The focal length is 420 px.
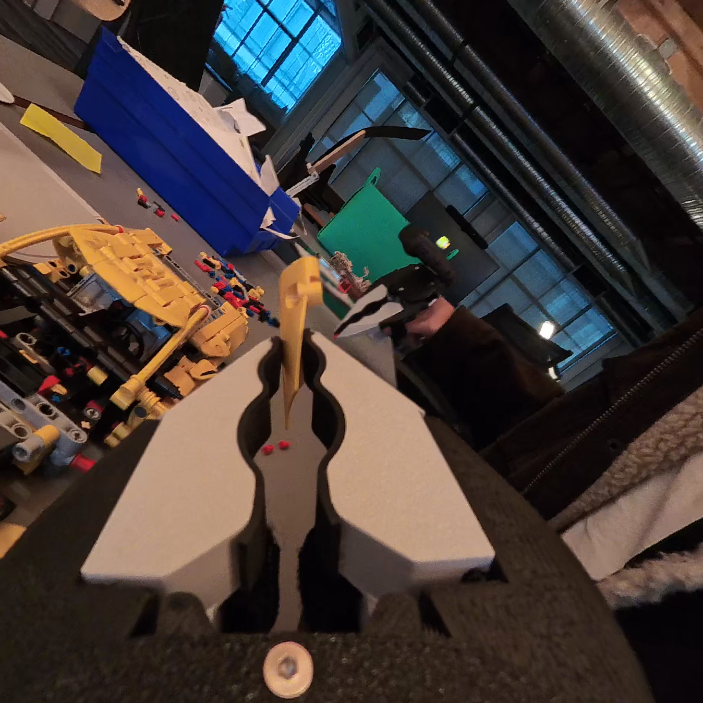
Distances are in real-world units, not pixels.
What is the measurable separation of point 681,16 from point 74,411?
4887 mm

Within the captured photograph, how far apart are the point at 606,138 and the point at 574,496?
5441mm

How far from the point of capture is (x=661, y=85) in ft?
10.394

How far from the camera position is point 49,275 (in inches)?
9.19

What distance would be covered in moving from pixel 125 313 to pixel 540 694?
23.0 cm

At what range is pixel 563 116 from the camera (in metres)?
4.945

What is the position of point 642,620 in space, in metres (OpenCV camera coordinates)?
(0.155, 0.148, 0.243)

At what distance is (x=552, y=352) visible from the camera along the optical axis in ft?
4.729

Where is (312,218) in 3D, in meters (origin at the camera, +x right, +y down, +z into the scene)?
(-0.299, -0.893, 2.914)

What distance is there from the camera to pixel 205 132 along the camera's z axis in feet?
1.663

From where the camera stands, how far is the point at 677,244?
492.1cm

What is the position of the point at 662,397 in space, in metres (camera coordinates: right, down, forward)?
(0.239, 0.038, 0.364)

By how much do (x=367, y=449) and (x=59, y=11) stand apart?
522.9cm

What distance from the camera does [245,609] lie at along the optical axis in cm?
19.1

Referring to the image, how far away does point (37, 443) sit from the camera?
5.50 inches

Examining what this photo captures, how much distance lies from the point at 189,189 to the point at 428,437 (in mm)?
545

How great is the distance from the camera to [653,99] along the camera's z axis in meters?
3.188

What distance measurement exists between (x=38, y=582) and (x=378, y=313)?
0.576 m
